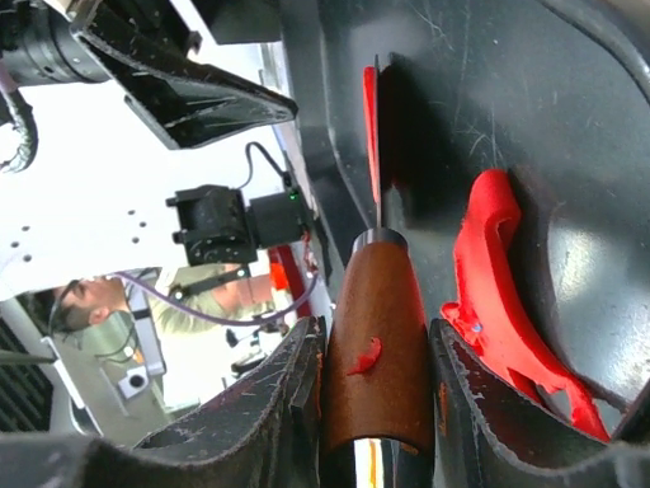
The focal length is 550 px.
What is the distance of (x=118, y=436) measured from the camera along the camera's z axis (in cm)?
86.7

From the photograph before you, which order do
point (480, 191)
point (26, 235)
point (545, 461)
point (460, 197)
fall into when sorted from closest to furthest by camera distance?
point (545, 461), point (480, 191), point (460, 197), point (26, 235)

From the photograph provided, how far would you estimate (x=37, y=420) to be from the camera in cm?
430.3

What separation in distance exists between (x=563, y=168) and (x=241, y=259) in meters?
0.540

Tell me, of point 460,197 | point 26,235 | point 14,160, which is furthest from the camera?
point 26,235

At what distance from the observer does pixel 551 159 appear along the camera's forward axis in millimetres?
133

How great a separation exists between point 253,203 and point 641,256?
568 mm

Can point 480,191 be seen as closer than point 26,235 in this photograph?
Yes

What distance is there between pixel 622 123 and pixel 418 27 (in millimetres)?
112

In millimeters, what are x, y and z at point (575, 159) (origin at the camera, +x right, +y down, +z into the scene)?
(59, -20, 123)

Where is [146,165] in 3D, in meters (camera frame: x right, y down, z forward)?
(-0.284, -0.126, 0.930)

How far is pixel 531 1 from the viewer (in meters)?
0.126

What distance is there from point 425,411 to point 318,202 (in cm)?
31.6

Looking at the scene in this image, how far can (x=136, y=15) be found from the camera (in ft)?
1.127

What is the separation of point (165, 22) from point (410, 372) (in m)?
0.334

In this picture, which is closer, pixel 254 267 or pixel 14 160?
pixel 14 160

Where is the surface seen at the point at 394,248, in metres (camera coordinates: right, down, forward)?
(0.020, 0.001, 0.156)

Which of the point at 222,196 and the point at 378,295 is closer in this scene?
the point at 378,295

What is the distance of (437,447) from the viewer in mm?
104

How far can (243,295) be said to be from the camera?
1.296m

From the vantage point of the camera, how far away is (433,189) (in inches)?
8.86

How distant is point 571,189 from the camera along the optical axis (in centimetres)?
12.7

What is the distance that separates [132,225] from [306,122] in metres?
0.281
